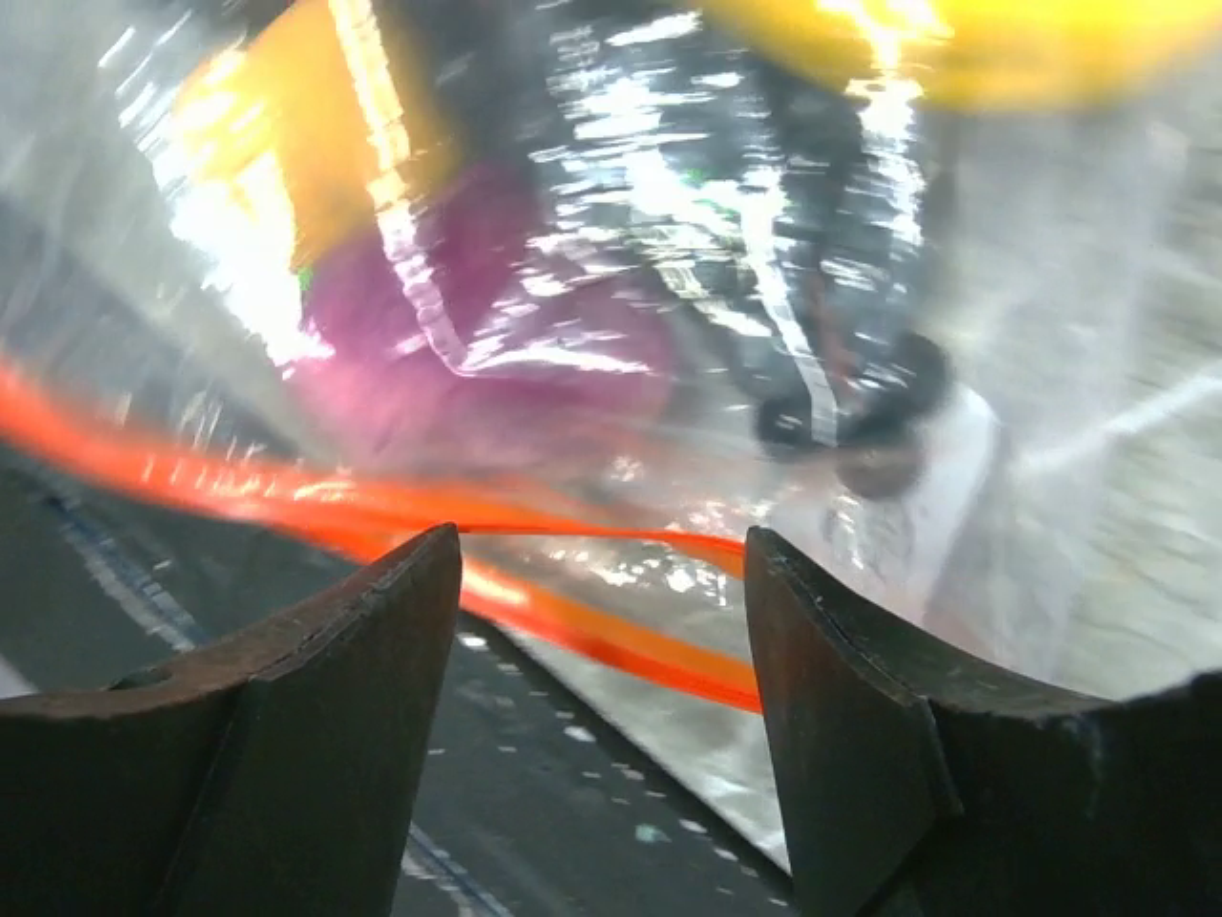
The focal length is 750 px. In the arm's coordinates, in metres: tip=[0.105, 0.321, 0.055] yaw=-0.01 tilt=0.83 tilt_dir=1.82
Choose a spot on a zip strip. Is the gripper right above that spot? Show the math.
Zip strip: pixel (287, 505)
Where the gripper would land: (654, 513)
Offset right in the image ≈ -0.106 m
Offset up in the image ≈ -0.002 m
Image right, in the arm's axes = (cos(yaw), sin(yaw)) = (cos(-0.01), sin(-0.01)) = (1.000, -0.010)
Image up, in the arm's axes = (-sin(yaw), cos(yaw)) = (0.010, 1.000)
Move = offset right · image right + offset up · image up = -0.106 · (1.000, -0.010) + (-0.002) · (0.010, 1.000) = (-0.106, -0.001) m
Target = tip + move = (0.105, 0.321) + (-0.106, -0.001) = (-0.001, 0.320) m
Length of the move = √((-0.106)² + (-0.001)²) = 0.106 m
Lined up (within 0.02 m)? 0.106 ≥ 0.02, so no
